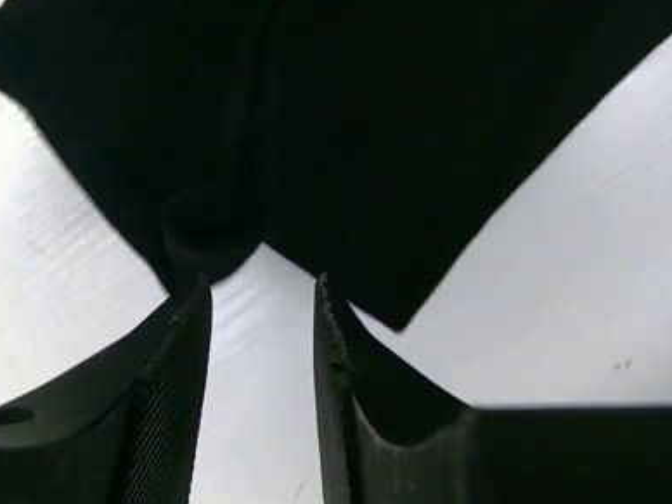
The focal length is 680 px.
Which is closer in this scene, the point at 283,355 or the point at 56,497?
the point at 56,497

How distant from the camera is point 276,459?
312 millimetres

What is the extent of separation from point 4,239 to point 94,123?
58mm

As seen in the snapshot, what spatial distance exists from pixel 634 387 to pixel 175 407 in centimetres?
29.5

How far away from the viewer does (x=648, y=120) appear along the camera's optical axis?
28.3 cm

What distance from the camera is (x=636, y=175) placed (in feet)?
0.959

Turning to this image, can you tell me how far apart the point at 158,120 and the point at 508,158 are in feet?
0.443

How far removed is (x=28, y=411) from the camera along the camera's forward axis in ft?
0.248

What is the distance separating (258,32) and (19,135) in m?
0.092

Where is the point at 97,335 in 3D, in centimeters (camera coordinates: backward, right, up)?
(-26.9, -9.6, -3.3)

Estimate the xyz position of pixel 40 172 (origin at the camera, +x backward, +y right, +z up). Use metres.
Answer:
(-0.238, -0.107, 0.029)

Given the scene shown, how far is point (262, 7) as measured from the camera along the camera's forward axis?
226 mm

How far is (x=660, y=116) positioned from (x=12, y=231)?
0.852 feet

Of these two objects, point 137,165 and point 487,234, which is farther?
point 487,234

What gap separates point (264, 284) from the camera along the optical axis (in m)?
0.275

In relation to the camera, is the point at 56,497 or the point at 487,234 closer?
the point at 56,497

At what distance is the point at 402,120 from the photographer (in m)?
0.255

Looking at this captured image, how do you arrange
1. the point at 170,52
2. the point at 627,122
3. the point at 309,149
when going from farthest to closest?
the point at 627,122, the point at 309,149, the point at 170,52

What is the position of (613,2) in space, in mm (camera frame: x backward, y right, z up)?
(-255, 103, 93)

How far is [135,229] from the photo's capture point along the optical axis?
0.246 meters

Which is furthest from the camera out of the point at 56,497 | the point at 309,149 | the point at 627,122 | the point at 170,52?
the point at 627,122

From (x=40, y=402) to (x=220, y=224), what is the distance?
6.87 inches

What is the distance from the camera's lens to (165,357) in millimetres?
96
